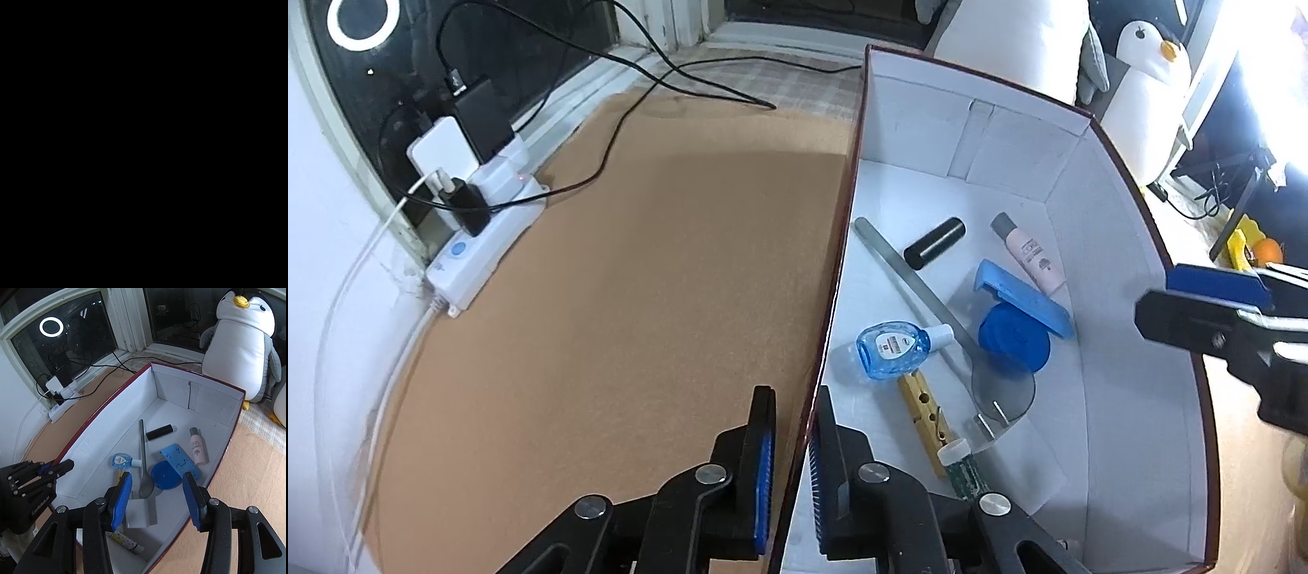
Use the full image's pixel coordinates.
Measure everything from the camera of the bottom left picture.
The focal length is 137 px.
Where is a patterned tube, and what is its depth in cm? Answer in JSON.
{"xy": [126, 540], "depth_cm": 16.7}
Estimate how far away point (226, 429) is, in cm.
26.2
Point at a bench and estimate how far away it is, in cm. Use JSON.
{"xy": [255, 485], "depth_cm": 19.7}
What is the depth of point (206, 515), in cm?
6.7
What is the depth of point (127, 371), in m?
0.419
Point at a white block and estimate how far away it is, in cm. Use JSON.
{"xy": [137, 514], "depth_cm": 18.6}
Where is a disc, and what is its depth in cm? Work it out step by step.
Position in the image: (165, 477)
Endpoints: (154, 485), (173, 469)
Span in the image = sqrt((173 - 154)^2 + (485 - 469)^2) = 25 px
Actual span ≈ 4.2 cm
Depth = focal length * actual span / span in the image = 137 * 4.2 / 25 = 23.0 cm
